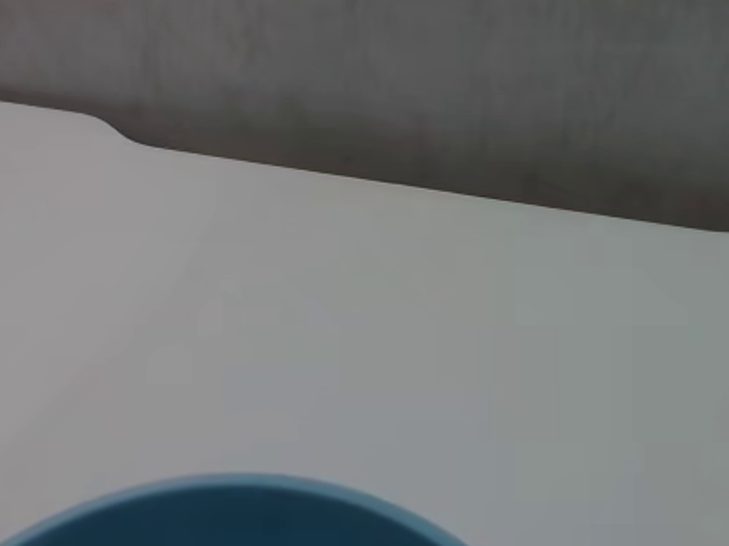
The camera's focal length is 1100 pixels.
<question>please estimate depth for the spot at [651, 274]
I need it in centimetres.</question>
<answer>46.7 cm.</answer>
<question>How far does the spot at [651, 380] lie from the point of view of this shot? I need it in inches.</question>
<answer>16.5 in.</answer>
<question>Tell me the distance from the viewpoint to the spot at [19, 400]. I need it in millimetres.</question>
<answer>419 mm.</answer>
